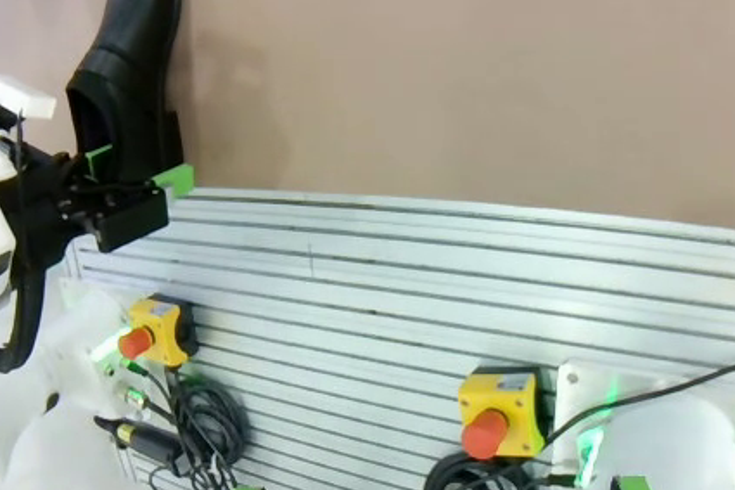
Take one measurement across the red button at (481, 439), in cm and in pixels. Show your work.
Real span ≈ 4.9 cm
Endpoints: (468, 453), (504, 416)
Span in the image = sqrt((504 - 468)^2 + (453 - 416)^2) = 52 px
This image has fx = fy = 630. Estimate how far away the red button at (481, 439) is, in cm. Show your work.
Depth = focal length * real span / span in the image = 630 * 4.9 / 52 = 59.4 cm
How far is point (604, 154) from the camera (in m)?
0.390
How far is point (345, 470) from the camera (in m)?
0.820
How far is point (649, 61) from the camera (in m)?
0.353
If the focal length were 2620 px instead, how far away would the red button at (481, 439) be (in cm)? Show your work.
Depth = focal length * real span / span in the image = 2620 * 4.9 / 52 = 246.9 cm
